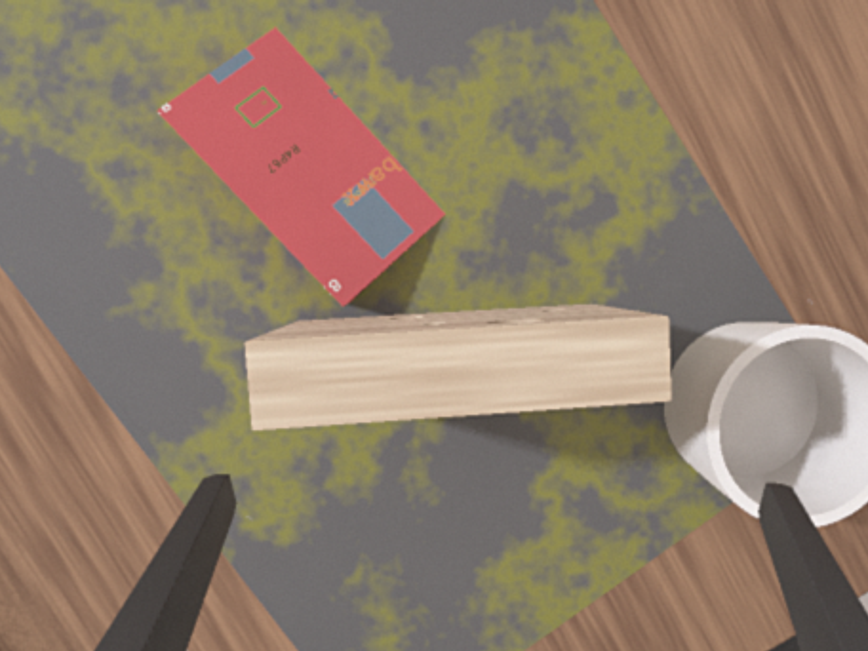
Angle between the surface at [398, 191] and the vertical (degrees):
71 deg
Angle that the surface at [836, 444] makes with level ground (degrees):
87 deg
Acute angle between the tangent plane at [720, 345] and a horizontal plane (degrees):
88 deg
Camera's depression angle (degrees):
86 deg
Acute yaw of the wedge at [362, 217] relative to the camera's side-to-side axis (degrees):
47 deg
